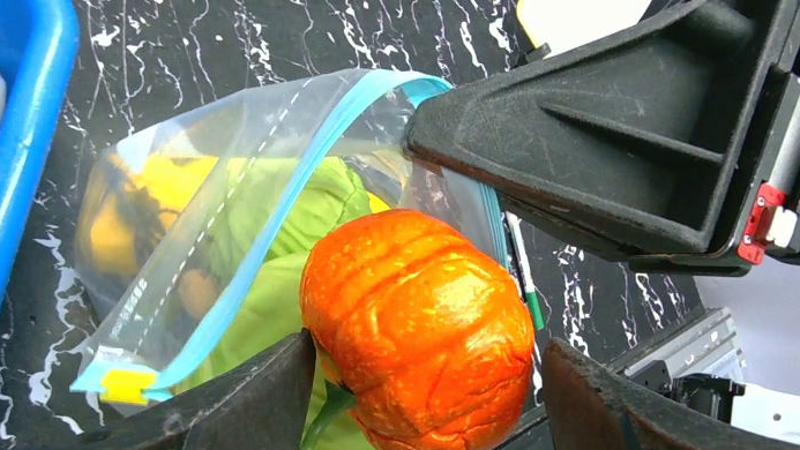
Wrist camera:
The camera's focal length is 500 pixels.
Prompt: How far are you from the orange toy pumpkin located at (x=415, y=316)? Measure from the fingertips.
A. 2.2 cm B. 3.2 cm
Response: B. 3.2 cm

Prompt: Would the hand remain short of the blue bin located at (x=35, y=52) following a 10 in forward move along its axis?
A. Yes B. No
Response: B. No

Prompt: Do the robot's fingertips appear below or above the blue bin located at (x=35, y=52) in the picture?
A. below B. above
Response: A. below

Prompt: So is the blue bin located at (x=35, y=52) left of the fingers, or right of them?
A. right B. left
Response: B. left

